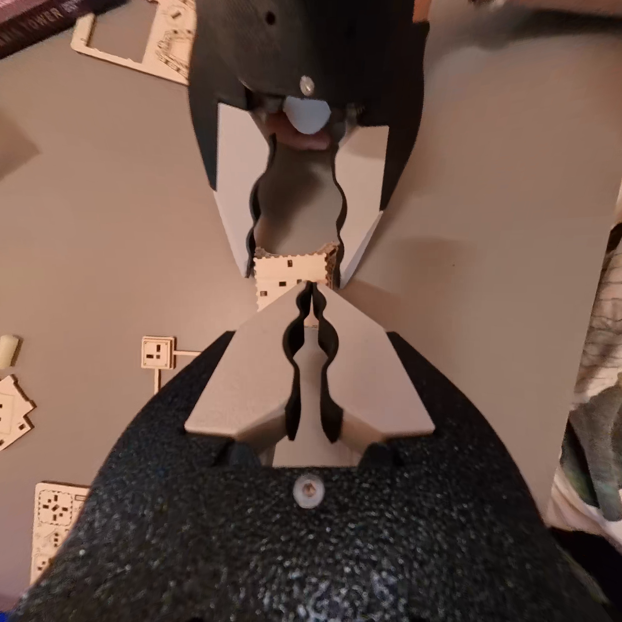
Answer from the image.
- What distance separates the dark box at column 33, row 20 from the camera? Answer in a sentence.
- From the look of it, the dark box at column 33, row 20 is 0.191 meters from the camera.
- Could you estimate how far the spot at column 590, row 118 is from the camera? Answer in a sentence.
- The camera is separated from the spot at column 590, row 118 by 0.186 meters.
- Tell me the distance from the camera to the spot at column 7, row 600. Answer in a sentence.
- Along the camera's viewing axis, the spot at column 7, row 600 is 0.219 meters out.
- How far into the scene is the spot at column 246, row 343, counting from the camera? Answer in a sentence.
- The spot at column 246, row 343 lies at roughly 0.091 meters from the camera.
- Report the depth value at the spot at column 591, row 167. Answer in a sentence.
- The spot at column 591, row 167 has a depth from the camera of 0.187 meters.
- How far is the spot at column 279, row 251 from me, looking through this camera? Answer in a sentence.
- In this image, the depth of the spot at column 279, row 251 is roughly 0.200 meters.
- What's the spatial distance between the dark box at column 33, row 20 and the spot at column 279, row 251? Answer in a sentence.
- The segment joining the dark box at column 33, row 20 and the spot at column 279, row 251 has a length of 0.246 meters.
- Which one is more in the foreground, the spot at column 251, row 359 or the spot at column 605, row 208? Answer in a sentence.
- Measured from the camera, the closer of the spot at column 251, row 359 and the spot at column 605, row 208 is the spot at column 251, row 359.
